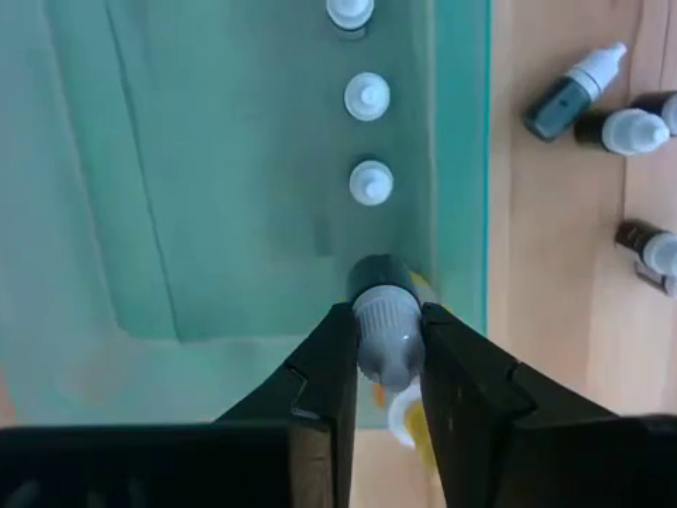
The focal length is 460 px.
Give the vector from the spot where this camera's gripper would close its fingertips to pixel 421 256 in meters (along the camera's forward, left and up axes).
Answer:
(0.121, -0.028, 0.017)

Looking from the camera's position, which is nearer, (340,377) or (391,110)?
(340,377)

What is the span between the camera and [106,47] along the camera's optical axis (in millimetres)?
205

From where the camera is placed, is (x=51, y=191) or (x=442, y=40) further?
(x=51, y=191)

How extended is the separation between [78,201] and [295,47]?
0.421 ft

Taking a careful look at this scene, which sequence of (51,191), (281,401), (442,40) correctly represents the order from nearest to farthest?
1. (281,401)
2. (442,40)
3. (51,191)

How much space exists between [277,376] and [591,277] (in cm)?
21.3

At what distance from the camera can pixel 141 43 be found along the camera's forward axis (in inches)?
8.04

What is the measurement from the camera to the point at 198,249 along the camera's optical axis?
23.2 cm

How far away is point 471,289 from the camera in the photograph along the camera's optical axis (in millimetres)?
235

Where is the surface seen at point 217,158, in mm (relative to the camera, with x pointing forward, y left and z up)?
(218, 57, 45)

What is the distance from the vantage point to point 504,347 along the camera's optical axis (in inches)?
9.60

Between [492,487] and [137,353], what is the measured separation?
0.744ft

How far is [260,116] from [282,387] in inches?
6.66

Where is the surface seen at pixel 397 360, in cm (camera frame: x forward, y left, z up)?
(9.1, -1.2, -2.1)

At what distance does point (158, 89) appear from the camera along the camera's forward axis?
21.0 cm

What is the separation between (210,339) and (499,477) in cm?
20.4

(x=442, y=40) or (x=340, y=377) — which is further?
(x=442, y=40)

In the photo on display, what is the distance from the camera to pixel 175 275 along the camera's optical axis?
236mm

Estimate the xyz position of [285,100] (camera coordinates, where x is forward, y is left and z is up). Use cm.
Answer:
(21.0, 2.4, 7.0)

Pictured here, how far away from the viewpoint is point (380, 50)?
0.663 feet

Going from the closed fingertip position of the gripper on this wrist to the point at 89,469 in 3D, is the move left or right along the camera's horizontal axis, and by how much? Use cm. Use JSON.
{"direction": "left", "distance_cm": 3.2}

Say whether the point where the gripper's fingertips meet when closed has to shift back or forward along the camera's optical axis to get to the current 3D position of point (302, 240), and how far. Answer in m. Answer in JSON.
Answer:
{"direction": "forward", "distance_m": 0.120}

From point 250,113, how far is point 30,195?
116 mm

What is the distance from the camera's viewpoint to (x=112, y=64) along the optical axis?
0.207 m

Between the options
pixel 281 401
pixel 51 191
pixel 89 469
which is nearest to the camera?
pixel 89 469

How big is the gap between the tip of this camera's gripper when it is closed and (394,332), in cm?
1.6
